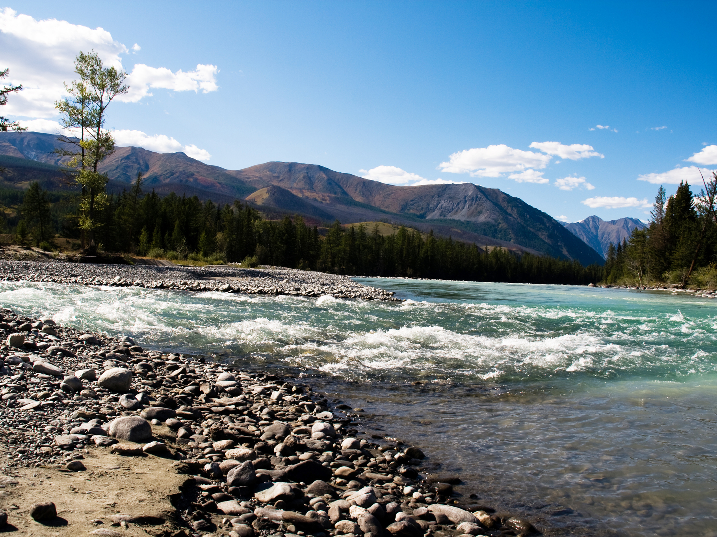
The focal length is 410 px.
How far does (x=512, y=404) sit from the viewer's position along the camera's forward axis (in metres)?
6.64

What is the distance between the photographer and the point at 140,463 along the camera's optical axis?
3.52 metres

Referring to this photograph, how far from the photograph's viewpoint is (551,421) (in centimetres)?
595

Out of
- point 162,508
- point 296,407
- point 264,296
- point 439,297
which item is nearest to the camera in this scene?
point 162,508

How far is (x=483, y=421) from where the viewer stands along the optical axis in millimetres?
5862

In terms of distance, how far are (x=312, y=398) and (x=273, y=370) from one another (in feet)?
5.89

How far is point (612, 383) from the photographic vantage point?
26.2 ft

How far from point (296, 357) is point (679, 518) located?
6.77 meters

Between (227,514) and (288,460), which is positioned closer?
(227,514)

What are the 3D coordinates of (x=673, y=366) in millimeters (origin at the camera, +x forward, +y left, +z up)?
(9492, -7331, -2298)

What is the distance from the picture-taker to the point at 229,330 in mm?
11530

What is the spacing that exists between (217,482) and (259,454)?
755 millimetres

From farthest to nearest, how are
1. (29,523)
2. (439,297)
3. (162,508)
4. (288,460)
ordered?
1. (439,297)
2. (288,460)
3. (162,508)
4. (29,523)

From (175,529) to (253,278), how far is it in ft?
95.5

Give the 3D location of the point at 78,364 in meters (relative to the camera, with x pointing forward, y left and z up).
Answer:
(6.42, 4.47, -1.54)

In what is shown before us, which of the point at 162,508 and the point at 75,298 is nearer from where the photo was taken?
the point at 162,508

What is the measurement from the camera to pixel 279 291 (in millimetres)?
23694

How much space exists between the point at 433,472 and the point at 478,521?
90cm

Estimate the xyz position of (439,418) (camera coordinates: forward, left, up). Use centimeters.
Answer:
(590, -118, -219)

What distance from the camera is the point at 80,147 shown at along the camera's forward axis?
2927 centimetres

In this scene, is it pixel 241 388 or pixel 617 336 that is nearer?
pixel 241 388

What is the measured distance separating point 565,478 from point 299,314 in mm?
11707

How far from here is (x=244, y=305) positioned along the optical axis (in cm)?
1710
